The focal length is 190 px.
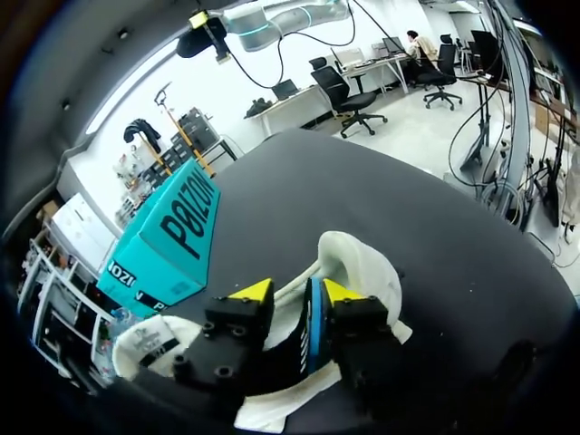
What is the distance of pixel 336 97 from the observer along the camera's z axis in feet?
6.355

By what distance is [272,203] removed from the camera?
15.77 inches

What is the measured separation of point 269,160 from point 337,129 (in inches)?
90.68

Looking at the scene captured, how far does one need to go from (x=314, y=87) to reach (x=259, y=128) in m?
1.068

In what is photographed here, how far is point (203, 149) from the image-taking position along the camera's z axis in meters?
2.370

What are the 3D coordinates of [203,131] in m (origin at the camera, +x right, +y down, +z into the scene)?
(-1.259, -1.129, 2.268)

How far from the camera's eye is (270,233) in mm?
331

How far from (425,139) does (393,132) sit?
0.415m

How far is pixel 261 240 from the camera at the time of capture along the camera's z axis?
327mm

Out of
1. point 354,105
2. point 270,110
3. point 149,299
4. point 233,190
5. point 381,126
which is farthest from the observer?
point 270,110

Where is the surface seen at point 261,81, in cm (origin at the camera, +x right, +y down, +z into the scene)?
(-49.3, -199.3, 235.5)

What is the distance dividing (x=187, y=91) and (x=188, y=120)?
0.522m

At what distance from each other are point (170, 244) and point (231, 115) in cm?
280.1

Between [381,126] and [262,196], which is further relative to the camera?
[381,126]

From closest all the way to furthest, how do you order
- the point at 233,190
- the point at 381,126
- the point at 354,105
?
the point at 233,190
the point at 354,105
the point at 381,126

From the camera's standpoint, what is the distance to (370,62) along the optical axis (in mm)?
2382

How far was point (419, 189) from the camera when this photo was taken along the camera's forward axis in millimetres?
238

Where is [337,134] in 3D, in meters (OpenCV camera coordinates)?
(0.589, -1.068, 2.398)

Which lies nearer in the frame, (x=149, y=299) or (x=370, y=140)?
(x=149, y=299)

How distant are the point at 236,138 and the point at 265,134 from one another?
467 millimetres

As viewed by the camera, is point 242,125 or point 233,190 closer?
point 233,190

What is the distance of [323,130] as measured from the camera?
2.726 m

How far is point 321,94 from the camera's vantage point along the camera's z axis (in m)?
2.810
